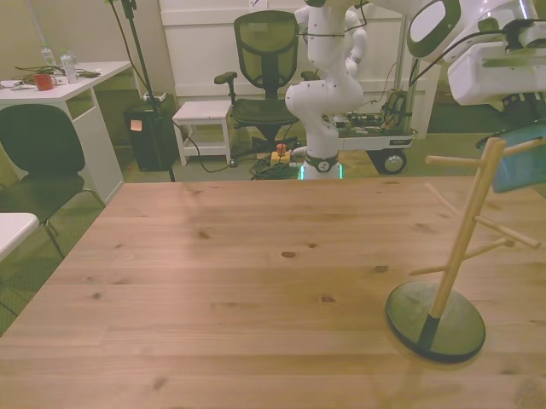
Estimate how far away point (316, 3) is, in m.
0.843
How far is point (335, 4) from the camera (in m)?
0.860
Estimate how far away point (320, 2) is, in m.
0.840
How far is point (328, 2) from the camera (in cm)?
84.4
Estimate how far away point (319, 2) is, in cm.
83.7
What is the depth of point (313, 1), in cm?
83.5
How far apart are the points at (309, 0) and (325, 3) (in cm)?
4.3
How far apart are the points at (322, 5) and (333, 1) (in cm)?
3.1
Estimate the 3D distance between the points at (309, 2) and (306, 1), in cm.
0.9
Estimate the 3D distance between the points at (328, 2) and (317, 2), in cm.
3.1
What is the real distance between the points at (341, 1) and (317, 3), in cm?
6.3
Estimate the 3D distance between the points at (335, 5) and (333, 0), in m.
0.024
